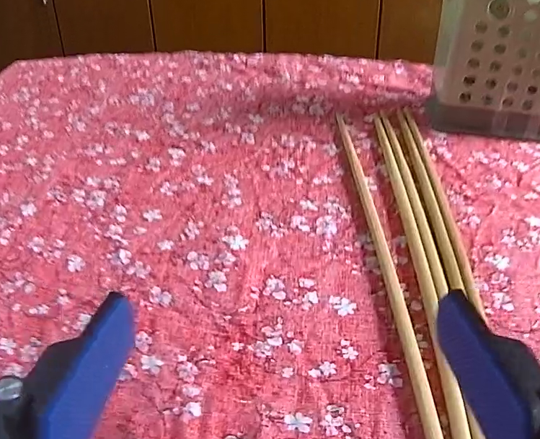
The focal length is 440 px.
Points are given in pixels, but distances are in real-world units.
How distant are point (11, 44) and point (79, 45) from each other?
0.31m

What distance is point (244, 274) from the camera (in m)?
0.22

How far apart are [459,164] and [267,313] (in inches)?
6.85

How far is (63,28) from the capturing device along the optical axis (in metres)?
1.33

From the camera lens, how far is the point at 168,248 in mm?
234

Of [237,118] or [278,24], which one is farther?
[278,24]

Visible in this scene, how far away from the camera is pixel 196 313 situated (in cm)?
20.3

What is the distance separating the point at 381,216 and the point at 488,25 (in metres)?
0.15

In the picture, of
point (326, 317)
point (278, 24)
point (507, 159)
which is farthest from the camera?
point (278, 24)

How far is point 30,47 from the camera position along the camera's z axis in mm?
1389

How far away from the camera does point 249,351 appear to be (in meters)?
0.19

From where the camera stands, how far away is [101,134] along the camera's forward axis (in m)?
0.32

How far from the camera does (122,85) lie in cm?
37.9

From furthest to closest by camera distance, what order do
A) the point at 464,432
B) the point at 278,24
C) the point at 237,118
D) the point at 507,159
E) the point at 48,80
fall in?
the point at 278,24 > the point at 48,80 > the point at 237,118 > the point at 507,159 > the point at 464,432

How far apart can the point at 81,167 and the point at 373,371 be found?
0.23 m

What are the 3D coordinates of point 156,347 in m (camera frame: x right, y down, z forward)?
(-0.051, 0.058, 0.188)

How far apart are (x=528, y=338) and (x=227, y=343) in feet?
0.47

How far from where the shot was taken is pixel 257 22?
51.34 inches

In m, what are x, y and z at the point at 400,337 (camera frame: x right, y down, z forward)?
(0.058, 0.054, 0.189)

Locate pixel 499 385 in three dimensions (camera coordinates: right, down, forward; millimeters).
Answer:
(44, 33, 74)

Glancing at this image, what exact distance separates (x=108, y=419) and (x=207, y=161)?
7.06 inches

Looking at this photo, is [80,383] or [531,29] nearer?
[80,383]

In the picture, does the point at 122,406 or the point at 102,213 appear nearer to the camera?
the point at 122,406
